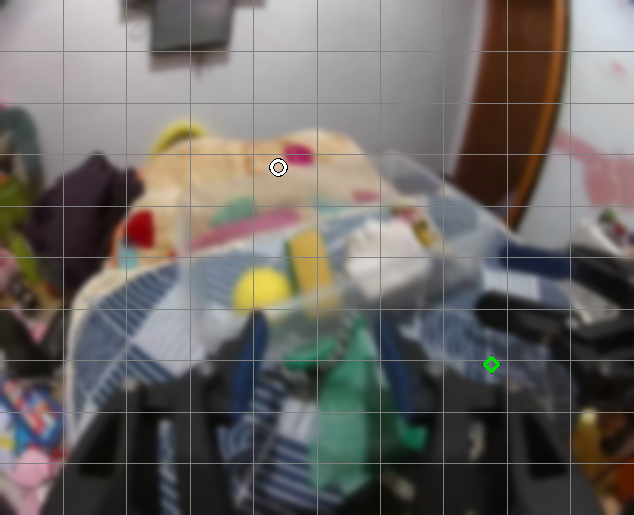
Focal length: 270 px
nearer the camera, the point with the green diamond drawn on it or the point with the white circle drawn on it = point with the green diamond drawn on it
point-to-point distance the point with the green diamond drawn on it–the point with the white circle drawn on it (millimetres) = 618
